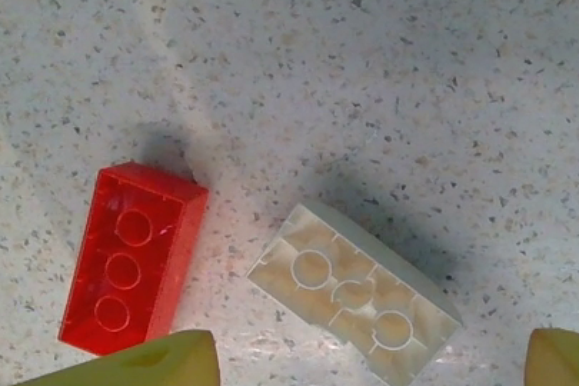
In the real world, how long is the long cream-white plastic brick at (355, 296) (cm)? No need to be exact.
Answer:
around 6 cm
Width of the long cream-white plastic brick at (355, 296) please. Measure in cm. No need to be exact.
Answer:
I'd put it at 3 cm.
Find the real distance, not the image one, between the long cream-white plastic brick at (355, 296) and the red oblong brick at (132, 255). Measure in cm. No need to be exact.
Answer:
About 8 cm.
Compute the depth of the long cream-white plastic brick at (355, 296) in camera coordinates. Measure in cm. No need to be exact.
Answer:
Roughly 18 cm.
